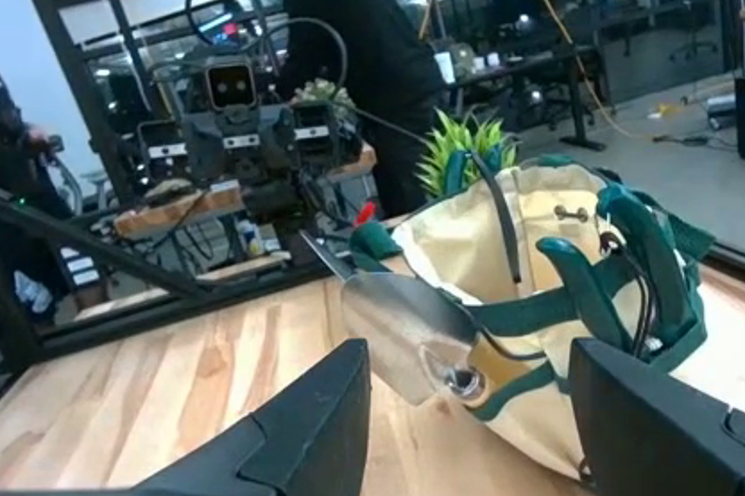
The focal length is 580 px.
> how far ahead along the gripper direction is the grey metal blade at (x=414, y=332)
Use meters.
0.114 meters
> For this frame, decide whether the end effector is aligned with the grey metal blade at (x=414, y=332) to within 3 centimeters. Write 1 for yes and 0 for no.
0
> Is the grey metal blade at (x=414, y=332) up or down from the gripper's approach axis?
down
